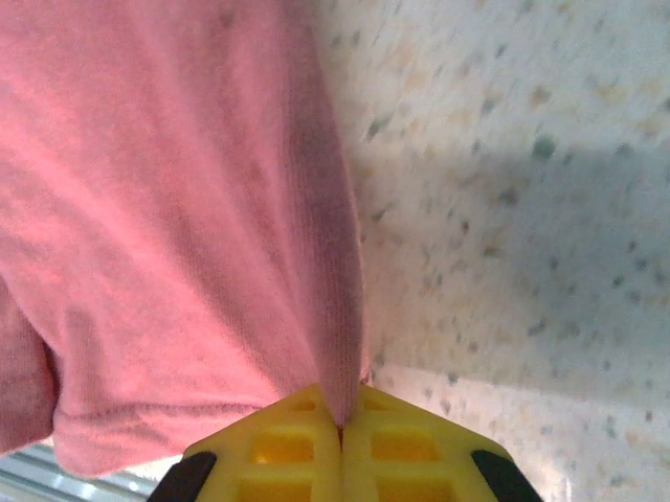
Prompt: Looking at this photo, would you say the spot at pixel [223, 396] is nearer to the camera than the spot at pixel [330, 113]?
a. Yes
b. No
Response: b

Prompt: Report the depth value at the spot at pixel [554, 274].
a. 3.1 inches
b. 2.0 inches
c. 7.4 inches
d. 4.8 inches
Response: a

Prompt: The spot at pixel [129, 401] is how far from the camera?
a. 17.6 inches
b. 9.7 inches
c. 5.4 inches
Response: c

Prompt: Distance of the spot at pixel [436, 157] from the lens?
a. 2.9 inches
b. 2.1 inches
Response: a

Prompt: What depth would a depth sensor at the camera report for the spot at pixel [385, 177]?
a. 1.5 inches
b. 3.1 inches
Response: b

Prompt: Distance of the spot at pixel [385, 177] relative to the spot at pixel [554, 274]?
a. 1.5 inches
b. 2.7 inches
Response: a

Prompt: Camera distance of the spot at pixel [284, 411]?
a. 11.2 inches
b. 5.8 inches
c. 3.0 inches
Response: c

